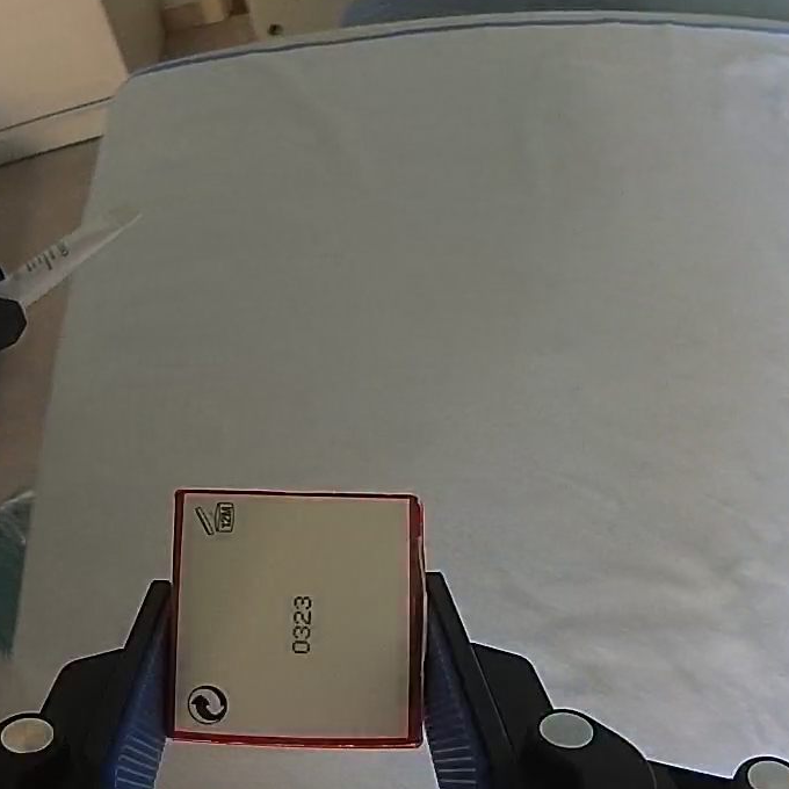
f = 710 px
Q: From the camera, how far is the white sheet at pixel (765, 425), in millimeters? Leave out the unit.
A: 229
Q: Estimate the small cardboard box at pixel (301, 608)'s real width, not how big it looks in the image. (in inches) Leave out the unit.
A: 1.5
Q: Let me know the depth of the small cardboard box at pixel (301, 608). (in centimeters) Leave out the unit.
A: 10.3
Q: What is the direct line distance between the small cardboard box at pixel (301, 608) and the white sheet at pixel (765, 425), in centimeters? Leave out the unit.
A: 22.0
